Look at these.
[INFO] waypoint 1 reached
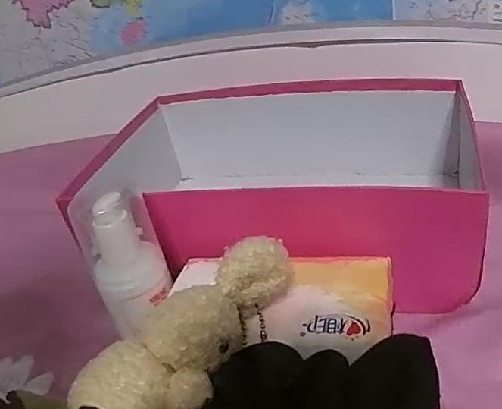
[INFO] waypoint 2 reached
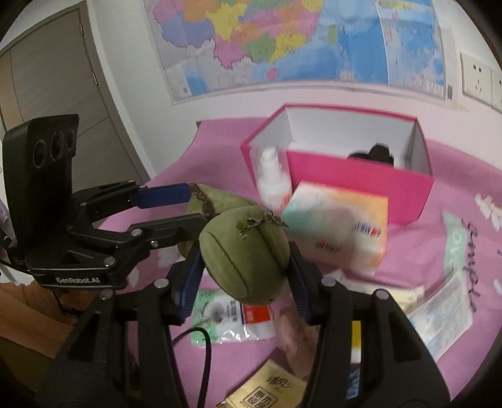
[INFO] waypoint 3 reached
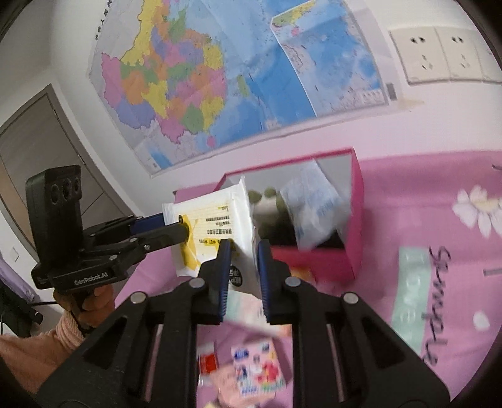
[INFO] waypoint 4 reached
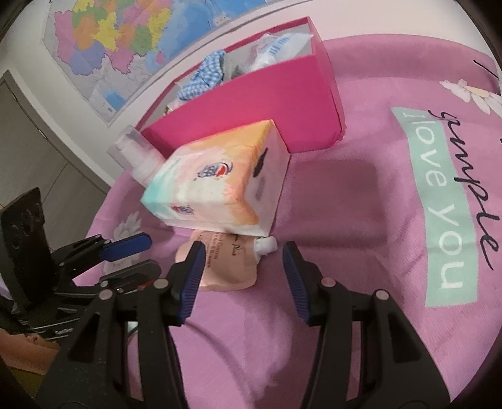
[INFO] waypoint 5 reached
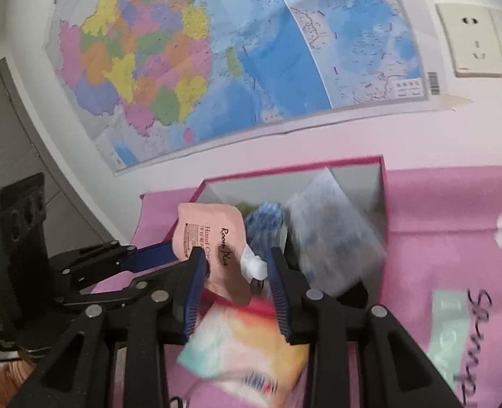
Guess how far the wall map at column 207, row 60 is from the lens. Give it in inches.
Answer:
10.8 inches.
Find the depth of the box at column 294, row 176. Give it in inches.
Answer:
11.4 inches.
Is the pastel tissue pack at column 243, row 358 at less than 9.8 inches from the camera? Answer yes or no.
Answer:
Yes.
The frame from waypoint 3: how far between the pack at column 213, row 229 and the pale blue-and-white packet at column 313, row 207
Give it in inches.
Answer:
5.4 inches.
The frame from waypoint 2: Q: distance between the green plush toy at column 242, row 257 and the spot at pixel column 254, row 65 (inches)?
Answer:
19.1 inches.
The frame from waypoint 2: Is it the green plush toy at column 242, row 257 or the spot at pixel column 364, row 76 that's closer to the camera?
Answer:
The green plush toy at column 242, row 257.
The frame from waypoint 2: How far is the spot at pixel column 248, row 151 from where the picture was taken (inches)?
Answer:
11.4 inches.
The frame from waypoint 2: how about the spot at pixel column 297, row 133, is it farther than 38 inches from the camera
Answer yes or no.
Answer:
No.
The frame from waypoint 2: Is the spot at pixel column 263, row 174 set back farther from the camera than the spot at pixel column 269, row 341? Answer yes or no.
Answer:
Yes.
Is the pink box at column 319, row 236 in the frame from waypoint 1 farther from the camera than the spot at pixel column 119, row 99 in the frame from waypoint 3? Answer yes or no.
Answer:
No.
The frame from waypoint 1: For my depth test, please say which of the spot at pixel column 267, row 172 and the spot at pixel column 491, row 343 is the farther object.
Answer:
The spot at pixel column 267, row 172.
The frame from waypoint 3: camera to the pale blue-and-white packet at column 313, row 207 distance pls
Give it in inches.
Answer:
9.0 inches.
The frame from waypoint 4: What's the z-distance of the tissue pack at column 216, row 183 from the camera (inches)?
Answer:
4.9 inches.
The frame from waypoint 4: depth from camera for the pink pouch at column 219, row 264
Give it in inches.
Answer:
5.2 inches.
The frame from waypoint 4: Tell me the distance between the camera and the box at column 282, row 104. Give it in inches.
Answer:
5.4 inches.
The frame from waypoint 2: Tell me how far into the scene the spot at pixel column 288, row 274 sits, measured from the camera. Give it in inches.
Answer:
3.7 inches.
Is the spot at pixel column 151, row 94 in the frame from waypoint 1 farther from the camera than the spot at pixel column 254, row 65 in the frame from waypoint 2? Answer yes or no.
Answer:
Yes.
